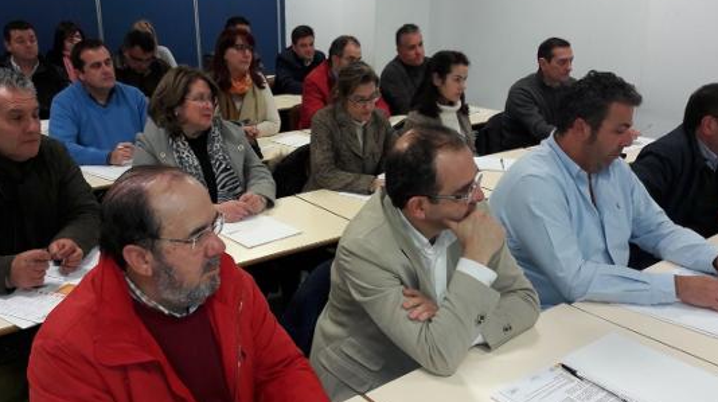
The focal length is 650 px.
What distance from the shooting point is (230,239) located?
8.37ft

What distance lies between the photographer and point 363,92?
3.34 metres

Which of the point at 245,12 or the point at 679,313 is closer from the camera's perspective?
the point at 679,313

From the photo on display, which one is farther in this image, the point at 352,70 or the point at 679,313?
the point at 352,70

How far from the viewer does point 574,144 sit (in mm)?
2194

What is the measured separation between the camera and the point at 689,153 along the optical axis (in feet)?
9.28

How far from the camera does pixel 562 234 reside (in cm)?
205

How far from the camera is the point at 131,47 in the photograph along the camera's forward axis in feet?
16.3

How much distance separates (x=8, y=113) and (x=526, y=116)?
3.43 metres

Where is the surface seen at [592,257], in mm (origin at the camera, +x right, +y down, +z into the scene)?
(805, 195, 2253)

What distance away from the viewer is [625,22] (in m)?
5.49

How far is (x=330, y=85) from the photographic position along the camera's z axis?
5.04m

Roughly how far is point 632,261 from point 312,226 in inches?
54.6

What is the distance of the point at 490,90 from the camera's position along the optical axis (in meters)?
6.81

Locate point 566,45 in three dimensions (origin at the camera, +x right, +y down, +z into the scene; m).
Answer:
(1.52, -1.15, 4.77)

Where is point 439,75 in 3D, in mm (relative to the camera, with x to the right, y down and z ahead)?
(494, -773, 4007)

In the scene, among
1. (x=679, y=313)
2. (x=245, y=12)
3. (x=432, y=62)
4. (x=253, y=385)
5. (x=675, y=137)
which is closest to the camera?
(x=253, y=385)

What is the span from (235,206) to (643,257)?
1.75 metres

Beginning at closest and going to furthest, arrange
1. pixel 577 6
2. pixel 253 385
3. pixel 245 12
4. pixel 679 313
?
pixel 253 385 → pixel 679 313 → pixel 577 6 → pixel 245 12

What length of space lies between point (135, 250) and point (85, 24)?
19.2ft

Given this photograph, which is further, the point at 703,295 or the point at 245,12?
the point at 245,12

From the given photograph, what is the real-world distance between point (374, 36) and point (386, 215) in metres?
5.48

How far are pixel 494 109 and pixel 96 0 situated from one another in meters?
4.17
